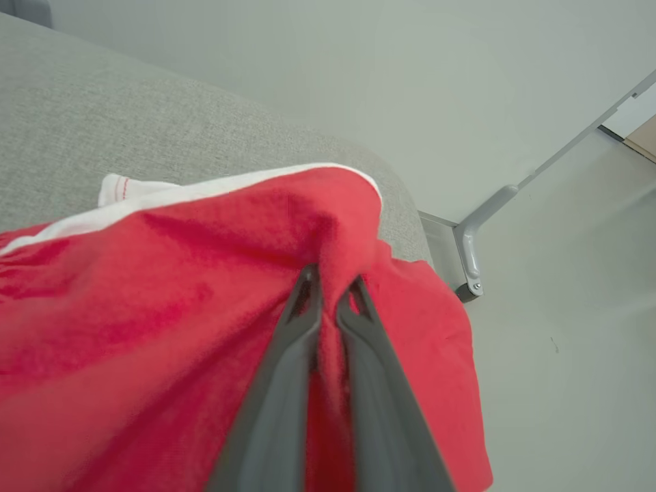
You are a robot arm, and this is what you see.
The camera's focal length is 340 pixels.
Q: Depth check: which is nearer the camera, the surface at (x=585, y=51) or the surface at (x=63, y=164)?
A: the surface at (x=63, y=164)
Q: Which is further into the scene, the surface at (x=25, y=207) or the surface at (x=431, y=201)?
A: the surface at (x=431, y=201)
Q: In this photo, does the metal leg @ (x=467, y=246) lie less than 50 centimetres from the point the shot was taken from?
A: no
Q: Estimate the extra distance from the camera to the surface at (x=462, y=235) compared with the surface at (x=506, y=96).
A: 26.3 centimetres
